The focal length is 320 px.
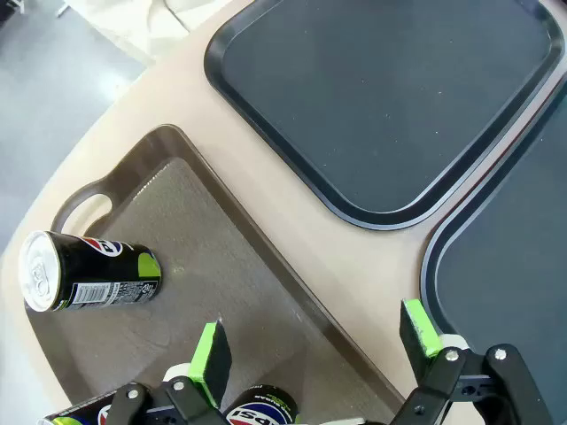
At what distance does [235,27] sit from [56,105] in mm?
1475

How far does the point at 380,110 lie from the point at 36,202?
1.340ft

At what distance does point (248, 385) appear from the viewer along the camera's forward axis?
0.238 m

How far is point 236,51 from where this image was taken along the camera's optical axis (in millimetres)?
285

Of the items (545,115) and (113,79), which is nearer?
(545,115)

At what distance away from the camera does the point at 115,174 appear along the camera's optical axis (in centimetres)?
27.3

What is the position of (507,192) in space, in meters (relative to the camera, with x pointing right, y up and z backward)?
(0.183, 0.020, -0.218)

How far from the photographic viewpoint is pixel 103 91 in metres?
1.175

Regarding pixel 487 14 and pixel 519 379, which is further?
pixel 487 14

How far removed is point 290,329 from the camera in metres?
0.238

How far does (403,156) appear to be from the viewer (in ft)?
0.784

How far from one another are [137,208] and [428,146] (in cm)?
26.1

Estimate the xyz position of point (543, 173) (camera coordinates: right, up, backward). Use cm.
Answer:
(22.6, 3.8, -21.1)

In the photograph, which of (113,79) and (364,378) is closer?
(364,378)

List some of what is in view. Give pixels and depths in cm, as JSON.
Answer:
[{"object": "brown tray", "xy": [221, 265], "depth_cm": 25.6}]

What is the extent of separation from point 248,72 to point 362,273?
205mm

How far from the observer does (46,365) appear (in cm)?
29.3

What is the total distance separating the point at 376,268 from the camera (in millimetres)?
234
